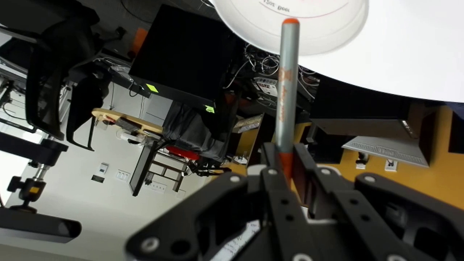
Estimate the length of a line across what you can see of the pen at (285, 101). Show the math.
Real size ≈ 1.1 cm
Edge pixels: (277, 101), (296, 102)
Size in the image = √((296 − 277)² + (102 − 101)²) = 19 px
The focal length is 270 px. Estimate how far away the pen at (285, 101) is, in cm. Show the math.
Depth = focal length × real size / size in the image = 270 × 1.1 / 19 = 15.6 cm
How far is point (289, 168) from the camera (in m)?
0.165
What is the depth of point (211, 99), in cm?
170.4
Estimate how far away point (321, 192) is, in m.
0.115
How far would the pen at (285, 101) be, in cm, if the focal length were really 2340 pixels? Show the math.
Depth = focal length × real size / size in the image = 2340 × 1.1 / 19 = 135.5 cm
